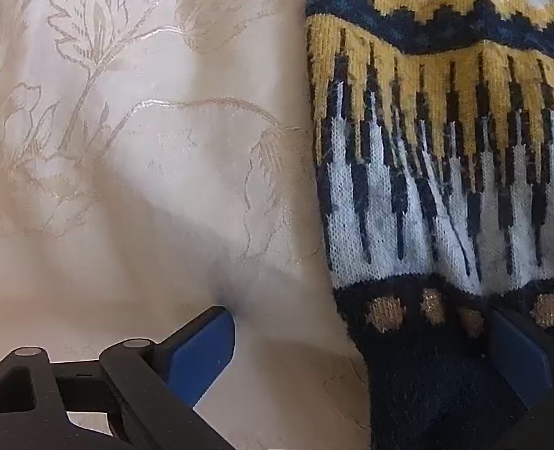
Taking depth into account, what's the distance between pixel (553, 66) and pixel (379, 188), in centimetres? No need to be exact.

8 centimetres.

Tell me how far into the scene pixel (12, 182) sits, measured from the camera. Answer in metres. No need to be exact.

0.15 metres.

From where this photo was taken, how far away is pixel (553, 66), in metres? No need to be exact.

0.15 metres.

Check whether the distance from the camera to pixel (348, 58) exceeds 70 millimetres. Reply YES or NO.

YES.

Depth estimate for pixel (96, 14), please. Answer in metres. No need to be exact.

0.17 metres.

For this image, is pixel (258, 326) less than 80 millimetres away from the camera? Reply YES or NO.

NO.

